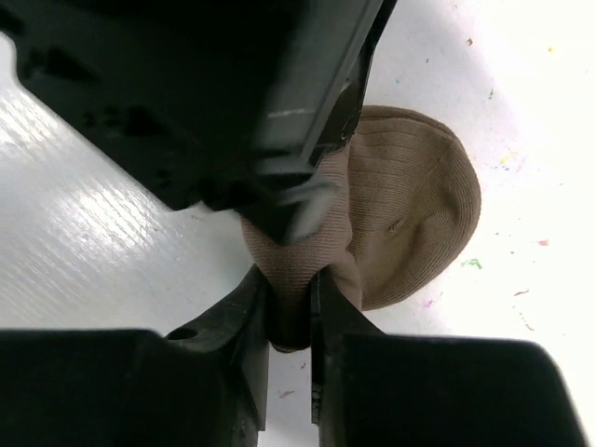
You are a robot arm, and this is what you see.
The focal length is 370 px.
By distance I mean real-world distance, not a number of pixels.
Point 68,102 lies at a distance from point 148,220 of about 3.5 inches.
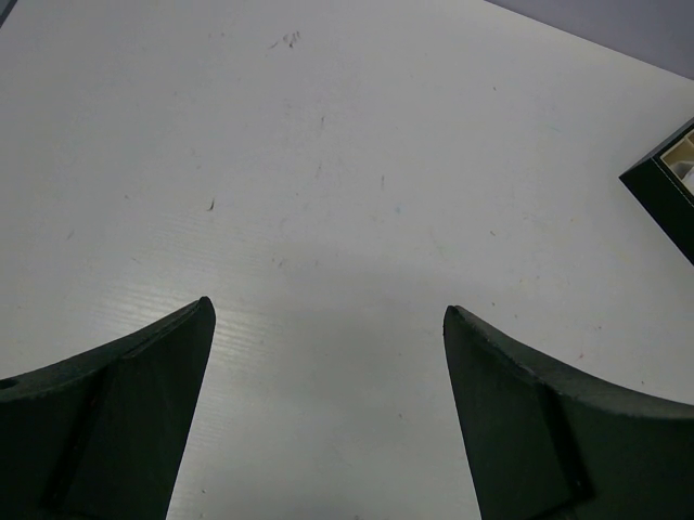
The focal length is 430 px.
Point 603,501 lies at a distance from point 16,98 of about 18.7 inches.
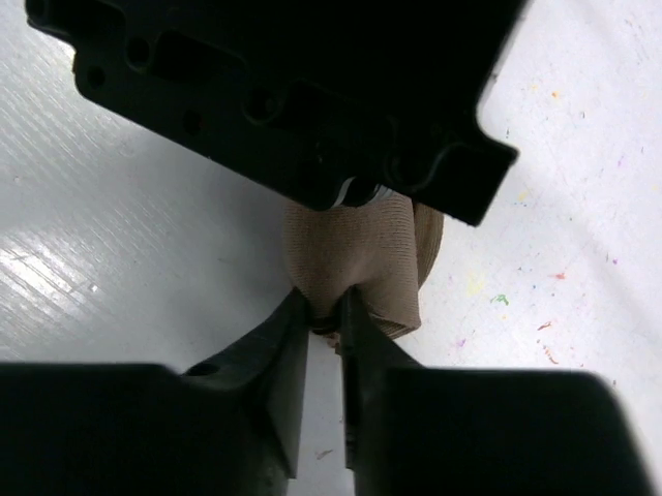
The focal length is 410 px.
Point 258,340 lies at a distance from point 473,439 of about 2.7 inches.
